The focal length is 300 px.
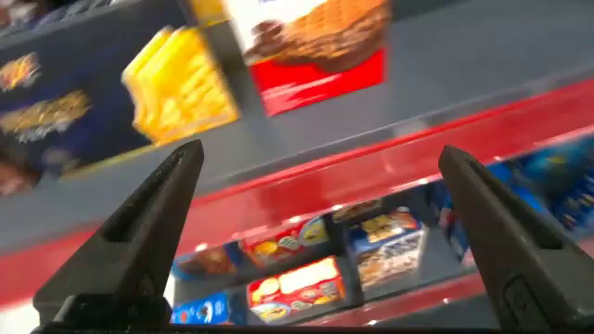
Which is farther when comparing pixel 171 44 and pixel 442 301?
pixel 442 301

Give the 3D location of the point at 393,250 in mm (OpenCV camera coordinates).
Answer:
(135, 112, 427)

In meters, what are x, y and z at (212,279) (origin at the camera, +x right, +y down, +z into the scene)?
(-0.157, 0.202, 0.559)

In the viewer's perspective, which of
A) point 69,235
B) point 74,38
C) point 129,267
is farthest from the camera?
point 69,235

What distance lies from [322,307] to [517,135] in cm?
39.5

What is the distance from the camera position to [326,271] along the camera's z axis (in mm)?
460

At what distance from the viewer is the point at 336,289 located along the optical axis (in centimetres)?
47.7

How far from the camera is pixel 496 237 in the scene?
0.295 feet

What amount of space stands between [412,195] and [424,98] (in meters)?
0.385

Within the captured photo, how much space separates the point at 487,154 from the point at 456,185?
128mm

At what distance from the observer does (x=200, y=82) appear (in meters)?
0.215

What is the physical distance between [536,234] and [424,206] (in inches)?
19.82

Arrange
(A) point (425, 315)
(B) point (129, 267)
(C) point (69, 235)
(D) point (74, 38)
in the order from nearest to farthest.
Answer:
(B) point (129, 267) → (D) point (74, 38) → (C) point (69, 235) → (A) point (425, 315)

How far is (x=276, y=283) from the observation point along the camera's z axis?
46.6 centimetres

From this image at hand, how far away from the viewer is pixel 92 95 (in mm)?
203

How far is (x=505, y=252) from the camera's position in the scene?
3.37 inches

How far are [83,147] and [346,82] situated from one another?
206 millimetres

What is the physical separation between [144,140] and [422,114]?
0.687 ft

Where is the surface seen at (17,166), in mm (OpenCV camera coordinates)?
(-220, -3, 236)

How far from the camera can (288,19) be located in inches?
7.32

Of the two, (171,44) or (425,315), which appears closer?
(171,44)

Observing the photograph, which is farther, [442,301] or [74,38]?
[442,301]

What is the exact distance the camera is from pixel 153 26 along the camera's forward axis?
18.3cm
